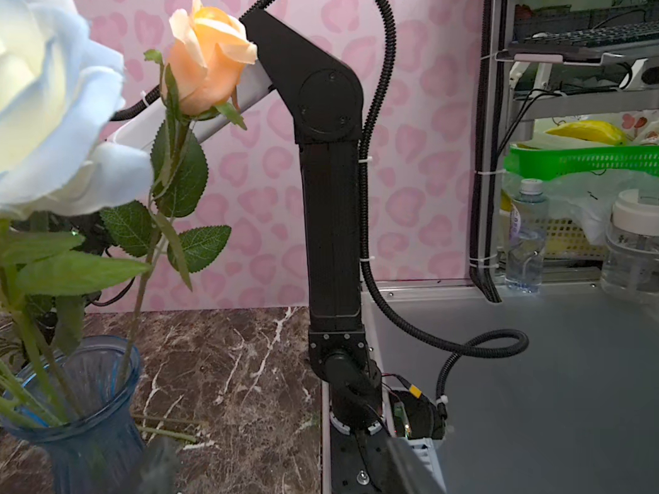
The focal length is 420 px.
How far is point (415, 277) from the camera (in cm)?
81.1
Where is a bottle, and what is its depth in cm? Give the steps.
Pixel: (528, 216)
Edges: (521, 291), (534, 179)
Size in the image = √((534 − 521)² + (291 − 179)²) = 113 px
Physical size ≈ 18.5 cm
Distance = focal length × physical size ÷ size in the image = 420 × 18.5 ÷ 113 = 68.8 cm
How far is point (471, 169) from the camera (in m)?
0.722
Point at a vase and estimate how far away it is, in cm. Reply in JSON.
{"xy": [91, 447], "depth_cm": 31.0}
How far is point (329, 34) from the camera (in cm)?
68.2
